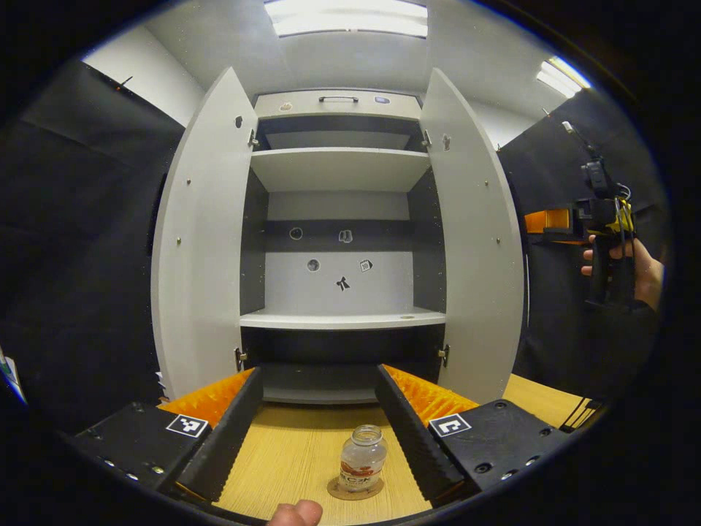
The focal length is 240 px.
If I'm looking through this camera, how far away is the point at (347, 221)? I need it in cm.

about 72.4 centimetres

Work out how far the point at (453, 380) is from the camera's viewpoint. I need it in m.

about 0.386 metres

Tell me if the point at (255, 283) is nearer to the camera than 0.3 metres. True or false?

false

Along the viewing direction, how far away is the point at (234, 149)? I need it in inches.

about 14.8 inches

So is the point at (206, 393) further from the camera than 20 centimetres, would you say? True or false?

false

